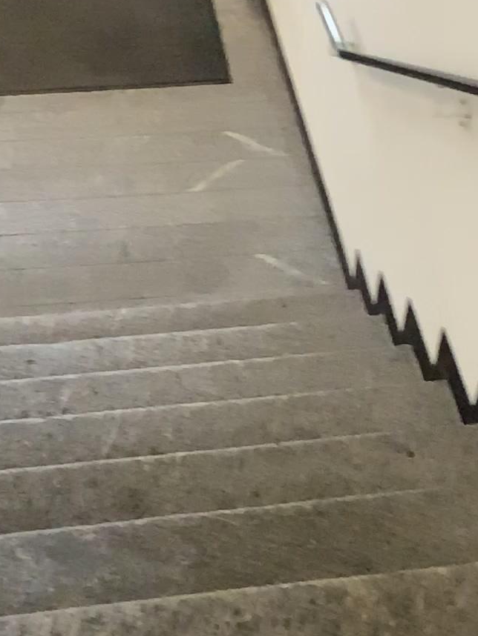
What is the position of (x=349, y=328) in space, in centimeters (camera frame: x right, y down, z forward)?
(36, 3, 383)

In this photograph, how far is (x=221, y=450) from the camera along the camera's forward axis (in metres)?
2.87

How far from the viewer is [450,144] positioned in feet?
9.45

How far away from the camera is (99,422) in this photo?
3.06 m

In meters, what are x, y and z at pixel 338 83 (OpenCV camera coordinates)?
(0.33, -0.77, 3.92)

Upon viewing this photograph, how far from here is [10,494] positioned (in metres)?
2.64

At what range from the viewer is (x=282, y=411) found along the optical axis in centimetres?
311

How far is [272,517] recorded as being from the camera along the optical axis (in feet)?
8.24

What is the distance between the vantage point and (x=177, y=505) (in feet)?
8.45

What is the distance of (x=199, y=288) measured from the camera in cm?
423

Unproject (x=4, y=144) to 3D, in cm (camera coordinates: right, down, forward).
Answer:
(-97, -71, 495)

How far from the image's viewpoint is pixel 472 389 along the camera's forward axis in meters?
2.85
